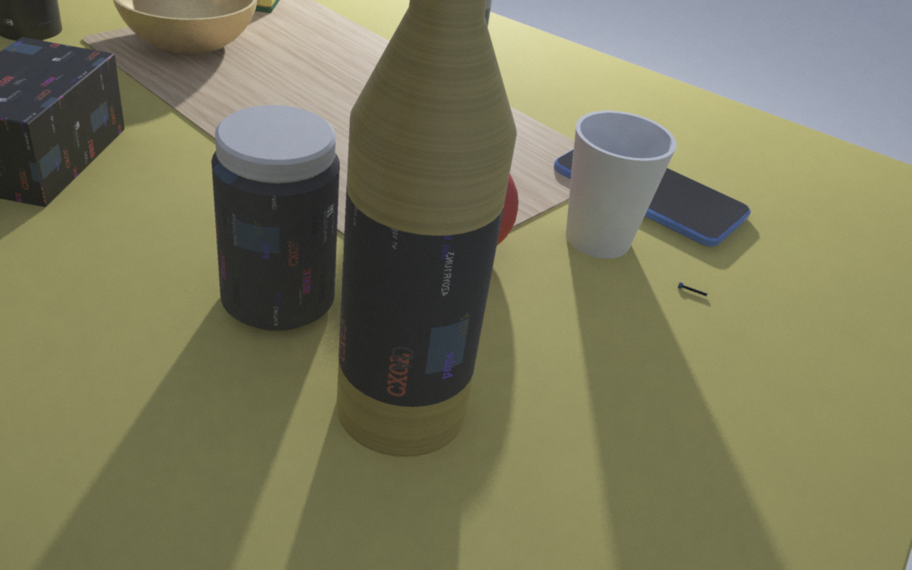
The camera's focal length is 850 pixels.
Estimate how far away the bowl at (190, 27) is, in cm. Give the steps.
True span ≈ 10.5 cm
Edge pixels: (129, 27), (246, 27)
Span in the image = 246 − 129 = 117 px
Distance from the camera = focal length × true span ÷ span in the image = 850 × 10.5 ÷ 117 = 76.3 cm
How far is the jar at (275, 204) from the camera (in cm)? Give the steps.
True span ≈ 13.6 cm
Edge pixels: (275, 105), (275, 330)
Span in the image = 330 − 105 = 225 px
Distance from the camera = focal length × true span ÷ span in the image = 850 × 13.6 ÷ 225 = 51.4 cm
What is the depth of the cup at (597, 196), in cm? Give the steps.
True span ≈ 10.8 cm
Edge pixels: (574, 247), (635, 114)
Span in the image = √((635 − 574)² + (247 − 114)²) = 146 px
Distance from the camera = focal length × true span ÷ span in the image = 850 × 10.8 ÷ 146 = 62.9 cm
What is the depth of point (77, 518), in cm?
41.7
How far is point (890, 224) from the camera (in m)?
0.736
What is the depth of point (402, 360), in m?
0.426
